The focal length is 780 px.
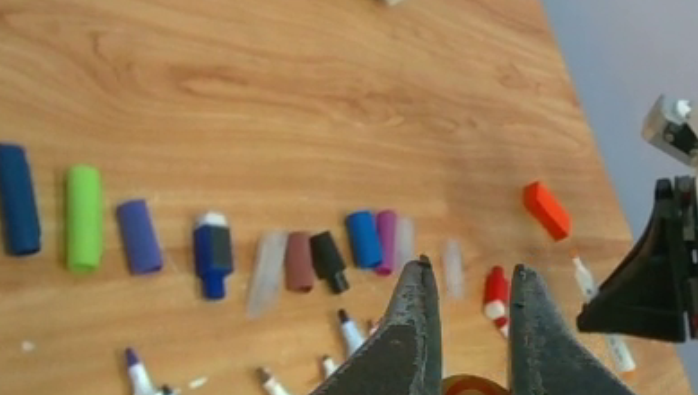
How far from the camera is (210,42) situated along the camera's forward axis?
1.418 ft

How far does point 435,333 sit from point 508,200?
522 mm

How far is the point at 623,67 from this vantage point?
86.7 centimetres

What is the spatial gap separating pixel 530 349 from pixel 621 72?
0.839 meters

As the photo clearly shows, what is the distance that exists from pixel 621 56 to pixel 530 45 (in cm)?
14.9

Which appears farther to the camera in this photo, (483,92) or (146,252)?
(483,92)

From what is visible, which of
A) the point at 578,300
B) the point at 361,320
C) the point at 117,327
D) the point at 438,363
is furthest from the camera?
the point at 578,300

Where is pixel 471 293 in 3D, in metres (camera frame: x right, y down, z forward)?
(0.020, 0.015, 0.124)

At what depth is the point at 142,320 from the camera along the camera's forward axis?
1.095 ft

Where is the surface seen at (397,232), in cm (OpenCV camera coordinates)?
(3.1, 2.1, 47.9)

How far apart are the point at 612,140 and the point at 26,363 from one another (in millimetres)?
725

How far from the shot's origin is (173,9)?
1.381ft

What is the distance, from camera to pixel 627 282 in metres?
0.512

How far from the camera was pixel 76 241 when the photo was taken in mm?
318

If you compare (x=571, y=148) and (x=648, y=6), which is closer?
(x=571, y=148)

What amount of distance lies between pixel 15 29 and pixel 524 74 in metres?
0.510

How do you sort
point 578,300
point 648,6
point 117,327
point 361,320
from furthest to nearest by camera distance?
point 648,6 > point 578,300 > point 361,320 > point 117,327

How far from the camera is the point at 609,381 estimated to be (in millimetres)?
88

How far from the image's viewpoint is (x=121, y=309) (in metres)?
0.328

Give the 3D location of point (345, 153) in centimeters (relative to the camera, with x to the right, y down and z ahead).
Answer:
(0.0, -2.7, 47.9)

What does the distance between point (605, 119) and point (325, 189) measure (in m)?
0.536

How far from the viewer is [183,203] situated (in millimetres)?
373

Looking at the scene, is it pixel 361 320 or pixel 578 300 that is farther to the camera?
pixel 578 300
